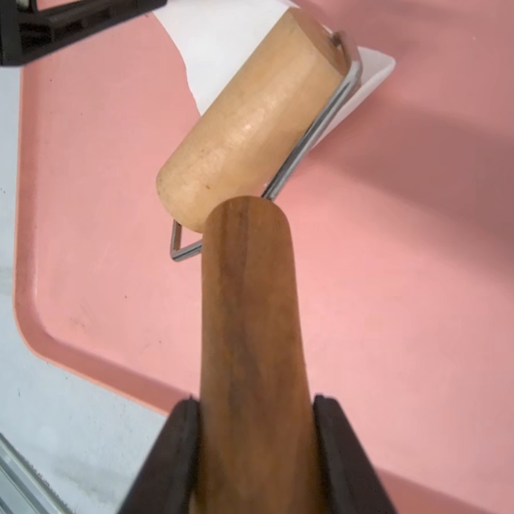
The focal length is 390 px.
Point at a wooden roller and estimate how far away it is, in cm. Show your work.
Position in the image: (234, 149)
Endpoints: (178, 221), (327, 32)
Apparent size = sqrt((327 - 178)^2 + (221 - 32)^2) = 241 px
True size ≈ 8.9 cm
Depth = focal length * true size / apparent size = 390 * 8.9 / 241 = 14.4 cm
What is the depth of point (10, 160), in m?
0.290
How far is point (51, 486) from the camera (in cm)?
27.7
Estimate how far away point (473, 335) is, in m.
0.158
